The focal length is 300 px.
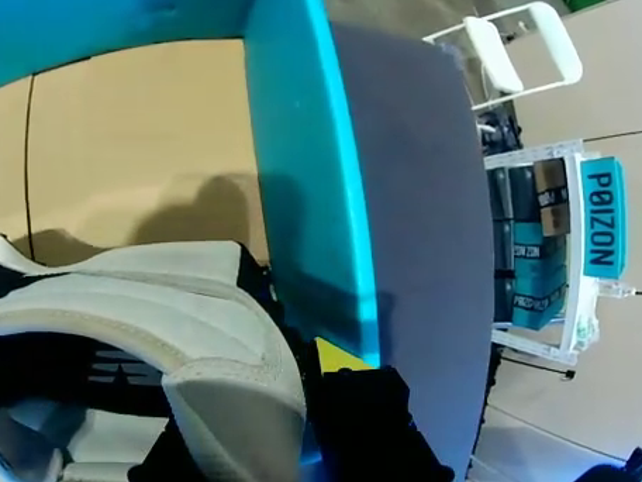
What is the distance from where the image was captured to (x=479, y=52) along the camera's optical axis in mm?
950

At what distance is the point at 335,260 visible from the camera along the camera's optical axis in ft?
0.45

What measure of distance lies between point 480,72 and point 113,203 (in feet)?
7.39

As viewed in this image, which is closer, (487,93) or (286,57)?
(286,57)

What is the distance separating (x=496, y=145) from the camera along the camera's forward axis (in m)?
1.18

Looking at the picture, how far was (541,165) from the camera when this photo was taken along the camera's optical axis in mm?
875

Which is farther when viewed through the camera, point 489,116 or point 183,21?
point 489,116

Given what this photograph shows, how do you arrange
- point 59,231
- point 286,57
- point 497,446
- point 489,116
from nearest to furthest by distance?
point 286,57 < point 59,231 < point 489,116 < point 497,446

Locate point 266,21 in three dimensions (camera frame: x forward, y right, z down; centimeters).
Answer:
(15.9, -3.3, -14.9)

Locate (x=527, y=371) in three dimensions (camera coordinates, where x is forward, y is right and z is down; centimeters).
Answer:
(123.8, 116.4, 72.3)

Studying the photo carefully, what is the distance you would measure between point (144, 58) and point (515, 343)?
4.683 feet

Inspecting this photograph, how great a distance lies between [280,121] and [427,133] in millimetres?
220

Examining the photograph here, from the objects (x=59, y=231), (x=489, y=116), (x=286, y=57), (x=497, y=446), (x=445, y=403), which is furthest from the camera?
(x=497, y=446)

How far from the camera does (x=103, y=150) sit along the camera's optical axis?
0.594 feet

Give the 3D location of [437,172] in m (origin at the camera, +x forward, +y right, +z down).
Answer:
(0.326, 0.139, -0.079)

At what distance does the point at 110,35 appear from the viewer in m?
0.15

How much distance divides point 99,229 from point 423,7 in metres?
2.10

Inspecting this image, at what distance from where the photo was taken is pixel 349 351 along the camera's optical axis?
0.447 ft

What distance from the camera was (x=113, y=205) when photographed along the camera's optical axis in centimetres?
18.8

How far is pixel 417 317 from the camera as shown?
31.7 centimetres

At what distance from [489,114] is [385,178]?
4.215ft

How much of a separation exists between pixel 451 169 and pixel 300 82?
265 millimetres
